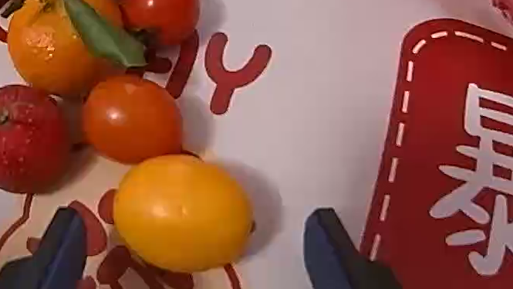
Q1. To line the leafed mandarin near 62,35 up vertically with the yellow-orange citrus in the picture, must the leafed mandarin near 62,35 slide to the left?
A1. no

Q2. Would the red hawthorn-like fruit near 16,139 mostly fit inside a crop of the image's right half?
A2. no

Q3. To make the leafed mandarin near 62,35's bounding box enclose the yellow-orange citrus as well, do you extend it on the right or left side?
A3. right

